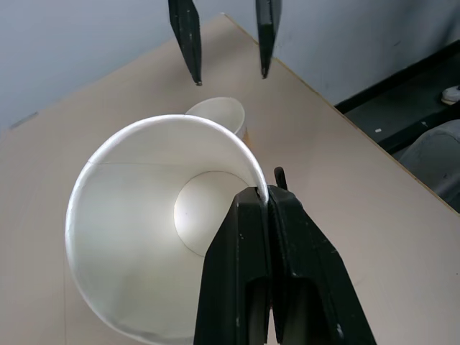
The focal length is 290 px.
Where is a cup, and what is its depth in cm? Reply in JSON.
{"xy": [152, 195], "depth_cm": 13.8}
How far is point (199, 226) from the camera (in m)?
0.154
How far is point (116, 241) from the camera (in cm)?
11.2
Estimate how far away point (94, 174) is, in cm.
9.7
